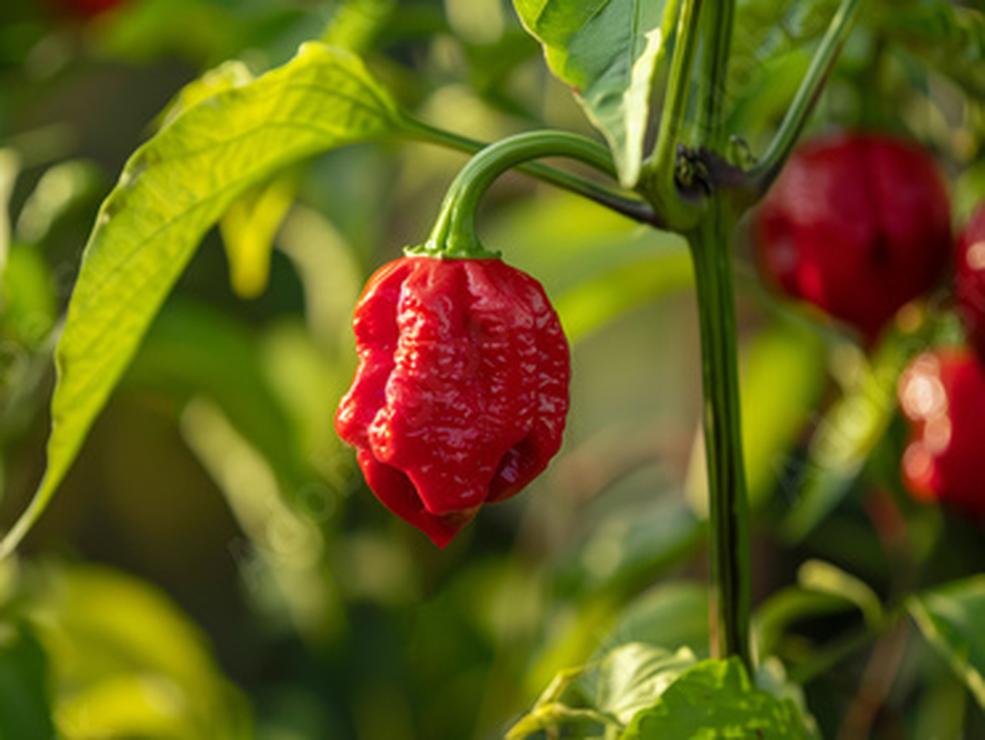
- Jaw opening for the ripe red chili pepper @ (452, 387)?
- 3.4 cm
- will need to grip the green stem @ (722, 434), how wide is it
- 0.5 cm
